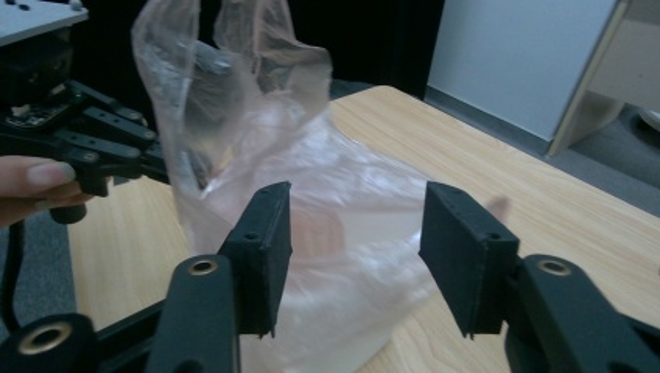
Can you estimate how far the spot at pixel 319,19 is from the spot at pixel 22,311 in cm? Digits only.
153

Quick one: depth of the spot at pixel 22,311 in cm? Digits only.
103

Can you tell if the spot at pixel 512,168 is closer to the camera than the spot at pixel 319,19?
yes

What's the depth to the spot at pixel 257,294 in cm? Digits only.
7

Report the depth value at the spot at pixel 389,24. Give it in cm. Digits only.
146

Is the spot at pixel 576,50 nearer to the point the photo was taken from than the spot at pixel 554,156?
yes

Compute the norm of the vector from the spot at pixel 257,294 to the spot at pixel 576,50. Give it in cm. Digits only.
161

